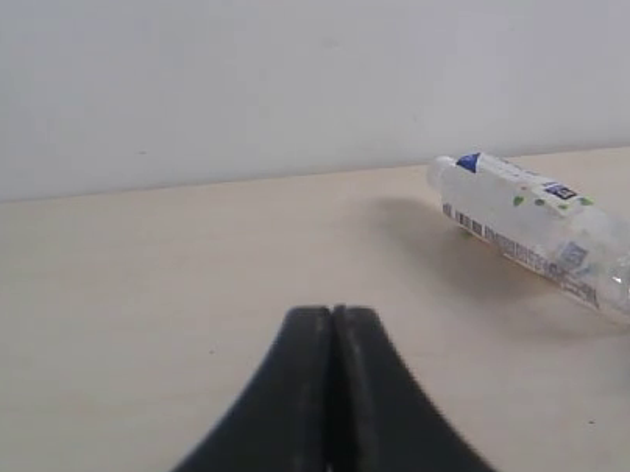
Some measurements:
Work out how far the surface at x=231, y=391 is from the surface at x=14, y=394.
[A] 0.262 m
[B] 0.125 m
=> [B]
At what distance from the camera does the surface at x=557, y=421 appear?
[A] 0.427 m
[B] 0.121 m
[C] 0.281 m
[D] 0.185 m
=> [A]
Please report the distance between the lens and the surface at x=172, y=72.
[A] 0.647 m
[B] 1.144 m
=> [A]
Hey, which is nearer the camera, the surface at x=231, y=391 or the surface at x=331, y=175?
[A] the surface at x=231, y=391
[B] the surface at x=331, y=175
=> [A]
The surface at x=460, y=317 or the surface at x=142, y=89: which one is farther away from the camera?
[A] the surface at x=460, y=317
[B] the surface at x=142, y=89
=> [B]
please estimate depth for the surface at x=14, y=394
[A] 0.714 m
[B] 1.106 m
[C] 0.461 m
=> [C]
